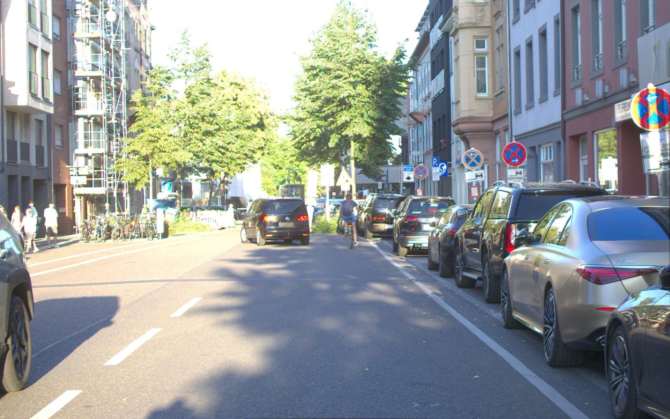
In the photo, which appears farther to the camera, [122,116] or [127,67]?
[127,67]

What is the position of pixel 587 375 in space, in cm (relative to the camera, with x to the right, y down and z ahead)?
(217, 144, 1022)

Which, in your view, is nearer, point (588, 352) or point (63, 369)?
point (588, 352)

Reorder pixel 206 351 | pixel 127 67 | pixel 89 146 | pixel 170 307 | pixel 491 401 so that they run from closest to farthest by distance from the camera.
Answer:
pixel 491 401 → pixel 206 351 → pixel 170 307 → pixel 89 146 → pixel 127 67

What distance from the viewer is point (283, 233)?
39.7 meters

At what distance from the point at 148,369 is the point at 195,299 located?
7.47m

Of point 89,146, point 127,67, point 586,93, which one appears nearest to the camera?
point 586,93

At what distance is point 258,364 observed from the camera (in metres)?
10.7

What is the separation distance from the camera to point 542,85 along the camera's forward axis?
38364mm

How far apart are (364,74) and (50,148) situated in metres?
15.3

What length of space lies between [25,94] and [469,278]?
3425 cm

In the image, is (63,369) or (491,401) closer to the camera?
(491,401)

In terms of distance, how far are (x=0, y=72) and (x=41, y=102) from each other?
2991 mm

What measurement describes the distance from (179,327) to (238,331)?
0.82 metres

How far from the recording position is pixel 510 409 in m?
8.49

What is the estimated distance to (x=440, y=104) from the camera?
73929 millimetres

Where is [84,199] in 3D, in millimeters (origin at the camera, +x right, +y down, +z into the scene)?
(-13494, -311, 64962)

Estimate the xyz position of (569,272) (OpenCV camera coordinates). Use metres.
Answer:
(2.00, 0.56, 10.09)

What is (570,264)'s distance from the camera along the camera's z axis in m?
10.5

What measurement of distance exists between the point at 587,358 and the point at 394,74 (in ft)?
149

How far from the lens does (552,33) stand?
36152 mm

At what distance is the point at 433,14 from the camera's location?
78.5 m

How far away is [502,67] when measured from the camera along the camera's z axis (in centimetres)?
4629
